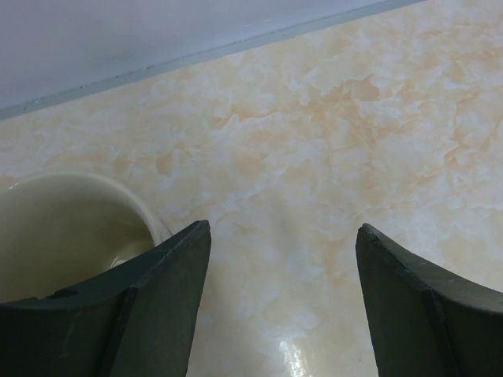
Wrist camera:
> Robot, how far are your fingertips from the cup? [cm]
12.6
